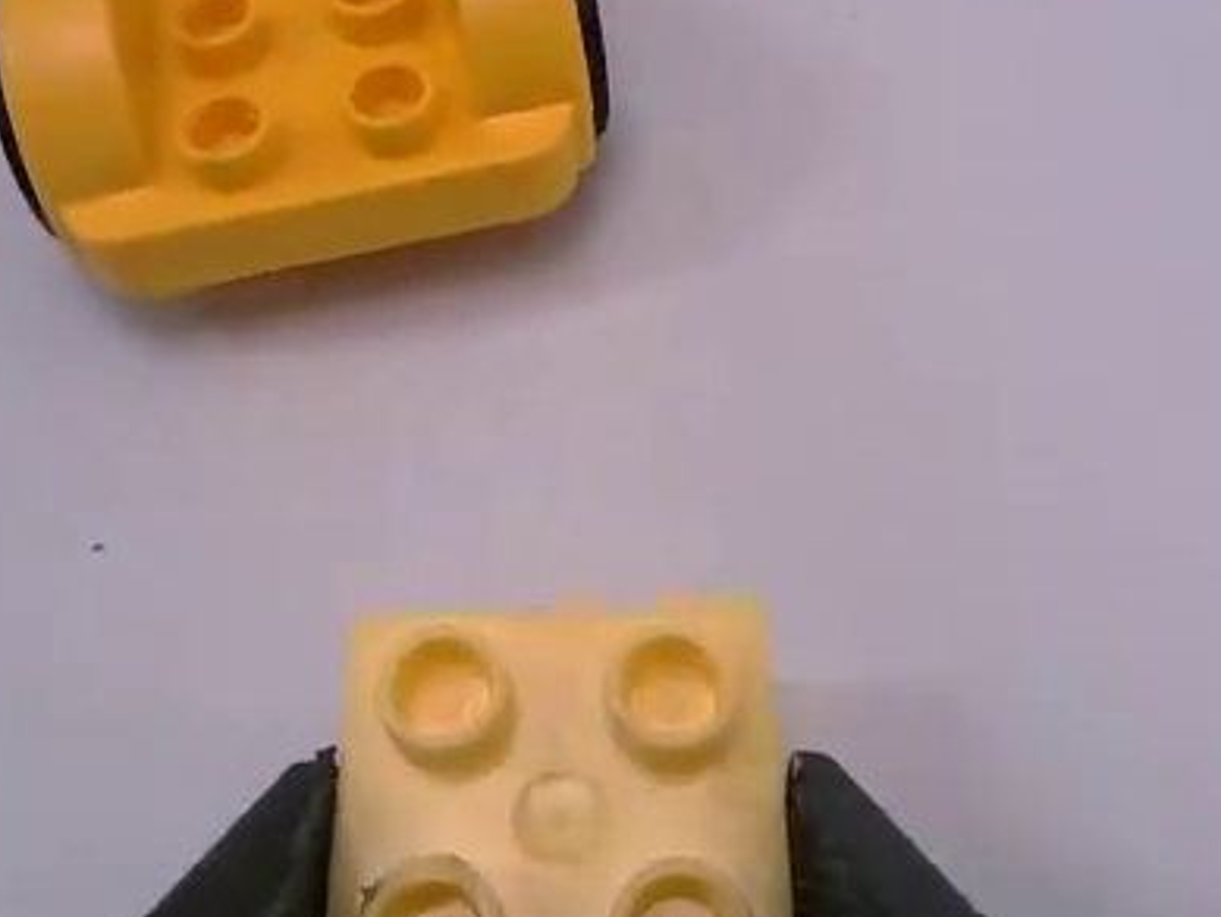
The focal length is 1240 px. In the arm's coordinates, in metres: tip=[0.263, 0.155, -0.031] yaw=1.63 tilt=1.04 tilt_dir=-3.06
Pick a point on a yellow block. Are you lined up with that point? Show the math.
Yellow block: pixel (557, 814)
Where the gripper would land if lowered vertically: (568, 827)
Error right in the picture ≈ 0.000 m
Error up in the picture ≈ -0.001 m
Picture right, in the arm's axes = (cos(yaw), sin(yaw)) = (cos(1.63), sin(1.63)) = (-0.059, 0.998)
Picture up, in the arm's axes = (-sin(yaw), cos(yaw)) = (-0.998, -0.059)
Move = error right * picture right + error up * picture up = 0.000 * (-0.059, 0.998) + (-0.001) * (-0.998, -0.059) = (0.001, 0.000) m
Target = tip + move = (0.263, 0.155) + (0.001, 0.000) = (0.264, 0.155) m
Length of the move = sqrt(0.001^2 + 0.000^2) = 0.001 m
Lined up (within 0.02 m)? 0.001 < 0.02, so yes
